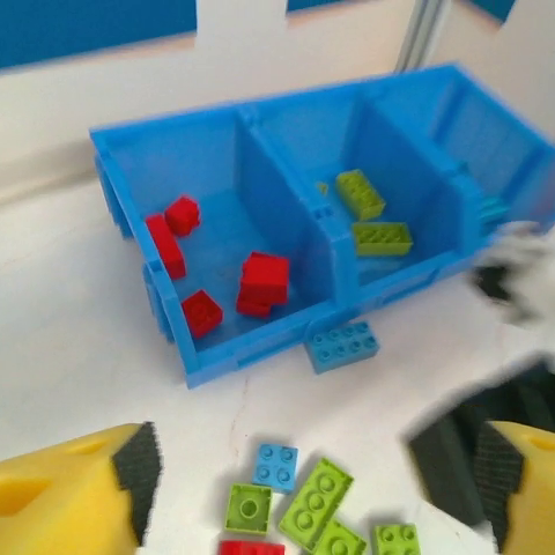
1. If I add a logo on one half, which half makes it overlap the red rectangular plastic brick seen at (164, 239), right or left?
left
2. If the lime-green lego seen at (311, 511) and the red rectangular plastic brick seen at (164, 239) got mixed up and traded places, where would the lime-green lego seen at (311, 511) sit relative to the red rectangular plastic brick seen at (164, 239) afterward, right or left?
left
